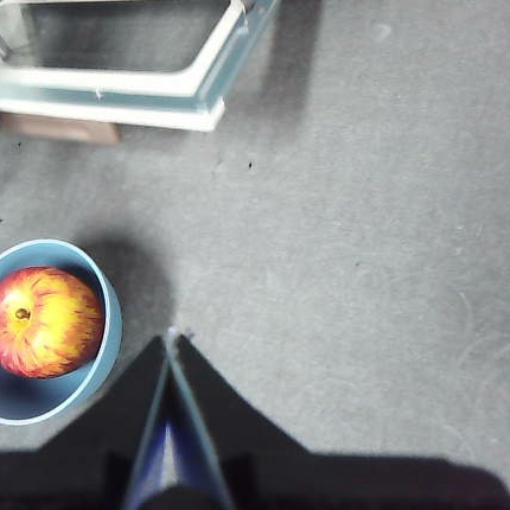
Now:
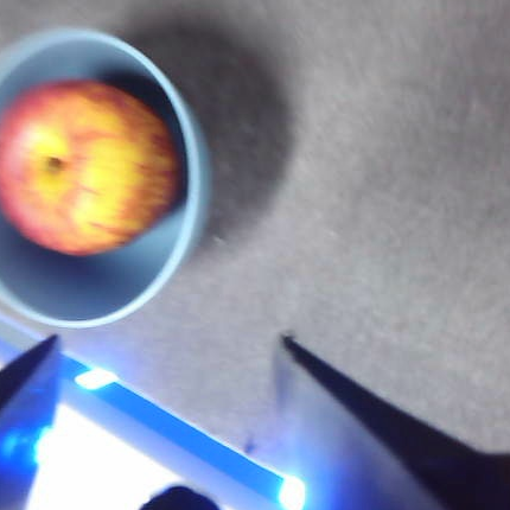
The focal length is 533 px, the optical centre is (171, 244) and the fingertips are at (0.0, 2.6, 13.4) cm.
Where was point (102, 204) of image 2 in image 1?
[52, 333]
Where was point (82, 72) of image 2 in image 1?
[43, 263]
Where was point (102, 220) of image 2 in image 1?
[51, 344]
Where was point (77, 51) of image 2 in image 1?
[41, 250]
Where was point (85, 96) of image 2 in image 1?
[45, 273]
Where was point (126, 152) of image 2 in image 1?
[68, 303]
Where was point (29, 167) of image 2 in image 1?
[7, 316]
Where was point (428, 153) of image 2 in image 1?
[248, 302]
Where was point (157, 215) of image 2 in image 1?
[86, 346]
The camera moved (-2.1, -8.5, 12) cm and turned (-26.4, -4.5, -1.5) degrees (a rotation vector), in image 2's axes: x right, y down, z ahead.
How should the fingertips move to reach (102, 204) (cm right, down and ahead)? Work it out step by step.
In image 1: (52, 333)
Lens distortion: small
Corrected for the turn = (52, 333) rotated by (26.4, 4.5, 1.5) degrees = (94, 80)
Shift in y = 80 - 204 = -124 px
Pixels from centre = 80 - 244 = -164 px
Depth = (focal length * move down - pixels from centre * move ahead) / shift = (533 * (-8.5) - (-164) * 12) / (-124) = (-4530.5 - (-1968)) / (-124) = -2562.5 / (-124) = 20.7 cm
Right of the camera = (x - centre x) * depth / focal length = (102 - 171) * 20.7 / 533 = -2.7 cm
Down from the camera = (y - centre y) * depth / focal length = (204 - 244) * 20.7 / 533 = -1.6 cm
From the fingertips = (right, down, depth) - fingertips = (-2.7, -1.6, 20.7) - (0.0, 2.6, 13.4) = (-2.7, -4.2, 7.3) cm
Between the fingers? no
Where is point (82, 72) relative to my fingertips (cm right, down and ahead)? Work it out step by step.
In image 1: (43, 263)
Lens distortion: small
Corrected for the turn = (43, 263) rotated by (26.4, 4.5, 1.5) degrees = (80, 1)
Shift in y = 1 - 72 = -71 px
Pixels from centre = 1 - 244 = -243 px
Depth = (focal length * move down - pixels from centre * move ahead) / shift = (533 * (-8.5) - (-243) * 12) / (-71) = (-4530.5 - (-2916)) / (-71) = -1614.5 / (-71) = 22.7 cm
Right of the camera = (x - centre x) * depth / focal length = (82 - 171) * 22.7 / 533 = -3.8 cm
Down from the camera = (y - centre y) * depth / focal length = (72 - 244) * 22.7 / 533 = -7.3 cm
From the fingertips = (right, down, depth) - fingertips = (-3.8, -7.3, 22.7) - (0.0, 2.6, 13.4) = (-3.8, -9.9, 9.3) cm
Between the fingers? no
